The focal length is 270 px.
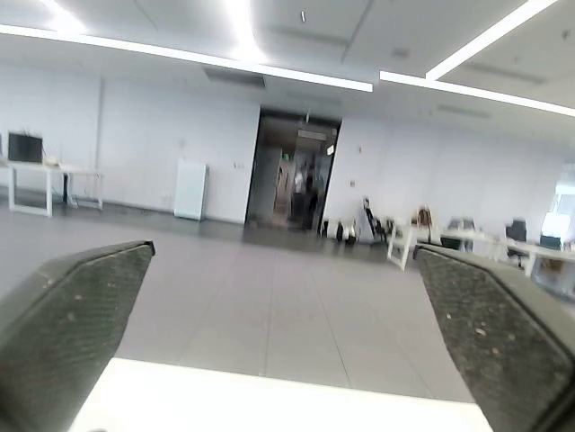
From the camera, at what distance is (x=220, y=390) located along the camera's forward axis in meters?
0.45

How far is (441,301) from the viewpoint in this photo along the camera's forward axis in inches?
3.19

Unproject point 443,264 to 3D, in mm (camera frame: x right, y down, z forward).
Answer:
(46, 10, 80)

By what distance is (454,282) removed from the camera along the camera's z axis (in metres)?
0.07

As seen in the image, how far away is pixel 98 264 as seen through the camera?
0.07m

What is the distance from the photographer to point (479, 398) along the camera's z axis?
6.6cm

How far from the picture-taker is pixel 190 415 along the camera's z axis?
0.39m

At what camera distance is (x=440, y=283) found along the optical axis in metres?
0.08

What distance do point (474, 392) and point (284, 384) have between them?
1.547 feet

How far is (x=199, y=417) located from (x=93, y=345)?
0.41 metres

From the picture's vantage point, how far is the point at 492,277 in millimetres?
62

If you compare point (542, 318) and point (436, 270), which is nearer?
point (542, 318)

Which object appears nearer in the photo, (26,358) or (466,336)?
(26,358)

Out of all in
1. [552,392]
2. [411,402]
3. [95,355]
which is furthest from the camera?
[411,402]

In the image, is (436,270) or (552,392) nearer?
(552,392)

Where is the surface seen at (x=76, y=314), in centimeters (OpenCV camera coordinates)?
(-4.7, 1.8, 6.1)

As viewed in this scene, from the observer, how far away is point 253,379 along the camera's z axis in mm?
480

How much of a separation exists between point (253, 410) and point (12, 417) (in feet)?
1.46

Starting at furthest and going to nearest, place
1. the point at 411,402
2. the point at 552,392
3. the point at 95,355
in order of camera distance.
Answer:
the point at 411,402, the point at 95,355, the point at 552,392

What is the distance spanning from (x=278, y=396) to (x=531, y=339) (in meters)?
0.48

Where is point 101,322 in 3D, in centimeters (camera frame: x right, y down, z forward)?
(-4.7, 2.3, 7.0)

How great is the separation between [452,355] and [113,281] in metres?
0.10

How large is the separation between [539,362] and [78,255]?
0.328 ft
